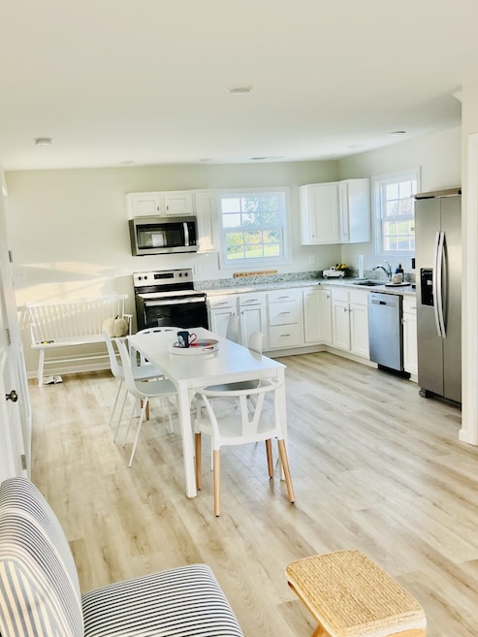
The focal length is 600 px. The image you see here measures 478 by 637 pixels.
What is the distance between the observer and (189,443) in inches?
142

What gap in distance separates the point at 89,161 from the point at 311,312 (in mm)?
3171

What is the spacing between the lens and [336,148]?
22.3 ft

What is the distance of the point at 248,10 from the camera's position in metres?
2.40

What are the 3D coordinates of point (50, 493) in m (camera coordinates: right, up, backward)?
(-1.22, -1.13, -3.84)

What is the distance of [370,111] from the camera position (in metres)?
4.61

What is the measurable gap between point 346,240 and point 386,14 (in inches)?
198

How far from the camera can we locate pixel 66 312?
23.1ft

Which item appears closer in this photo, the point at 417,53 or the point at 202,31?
the point at 202,31

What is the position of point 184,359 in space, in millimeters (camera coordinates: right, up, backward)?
(-369, -278, -4064)

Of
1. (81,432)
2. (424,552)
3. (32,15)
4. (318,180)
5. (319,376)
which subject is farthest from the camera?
(318,180)

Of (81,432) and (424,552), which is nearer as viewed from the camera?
(424,552)

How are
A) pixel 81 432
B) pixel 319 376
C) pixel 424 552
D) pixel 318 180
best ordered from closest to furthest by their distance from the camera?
pixel 424 552 < pixel 81 432 < pixel 319 376 < pixel 318 180

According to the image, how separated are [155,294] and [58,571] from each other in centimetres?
562

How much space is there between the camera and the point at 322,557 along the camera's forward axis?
2096 mm

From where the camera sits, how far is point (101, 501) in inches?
145

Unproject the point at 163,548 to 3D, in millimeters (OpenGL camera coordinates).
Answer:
(-389, -1181, -3048)

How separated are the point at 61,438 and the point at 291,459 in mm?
1973

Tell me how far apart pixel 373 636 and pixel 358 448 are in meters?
2.59

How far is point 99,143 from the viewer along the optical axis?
205 inches

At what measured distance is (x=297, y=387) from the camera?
6.01 meters

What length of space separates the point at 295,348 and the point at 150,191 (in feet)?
8.63

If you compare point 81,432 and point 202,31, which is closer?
point 202,31
